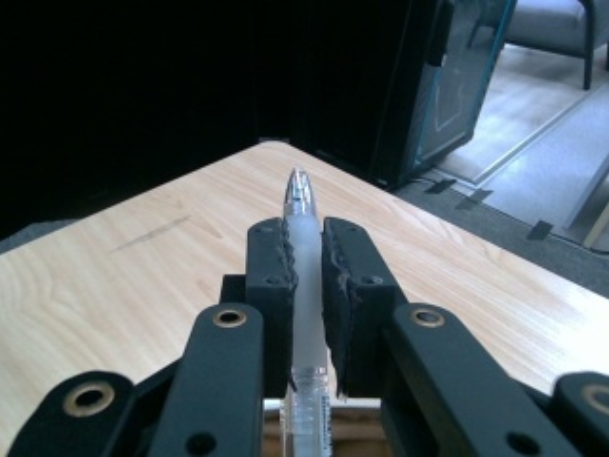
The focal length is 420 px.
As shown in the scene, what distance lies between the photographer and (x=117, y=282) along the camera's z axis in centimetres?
35.9

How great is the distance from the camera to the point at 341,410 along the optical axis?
0.574ft

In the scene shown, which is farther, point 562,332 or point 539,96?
point 539,96

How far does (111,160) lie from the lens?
106.8cm

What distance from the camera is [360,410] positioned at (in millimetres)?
176

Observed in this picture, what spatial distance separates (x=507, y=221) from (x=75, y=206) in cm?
140.0

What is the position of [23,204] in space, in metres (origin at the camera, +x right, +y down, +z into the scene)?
(-0.674, -0.057, 0.935)

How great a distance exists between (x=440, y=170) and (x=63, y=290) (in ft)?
5.396

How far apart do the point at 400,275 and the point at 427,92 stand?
1117 millimetres

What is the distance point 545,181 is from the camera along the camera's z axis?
5.726 ft

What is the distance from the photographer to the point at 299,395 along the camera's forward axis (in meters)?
0.091

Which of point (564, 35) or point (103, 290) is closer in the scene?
point (103, 290)

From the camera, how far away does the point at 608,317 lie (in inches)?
14.41

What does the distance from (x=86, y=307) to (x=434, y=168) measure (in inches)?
64.95

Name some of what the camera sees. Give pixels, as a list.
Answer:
- clear pen [299, 197]

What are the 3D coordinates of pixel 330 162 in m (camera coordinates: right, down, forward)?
(0.092, -0.246, 1.564)

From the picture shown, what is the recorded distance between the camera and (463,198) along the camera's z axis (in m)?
1.619

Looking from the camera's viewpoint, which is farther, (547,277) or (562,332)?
(547,277)
